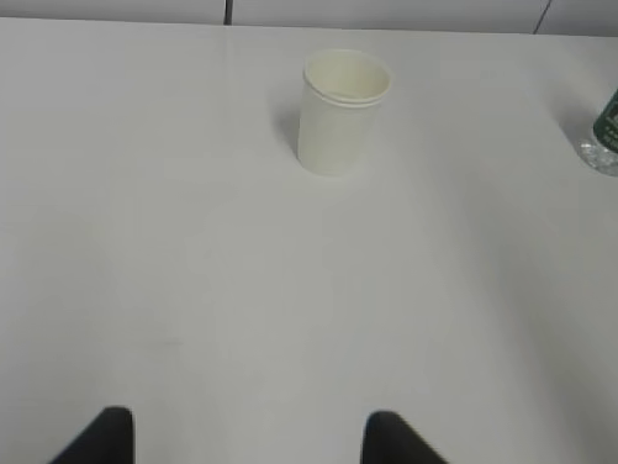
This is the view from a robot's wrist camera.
Question: How wide is the cup from the gripper's point of view in cm? Number only.
Answer: 5.8

Question: i need the depth for the bottle
I need it in cm. Number only.
Answer: 55.6

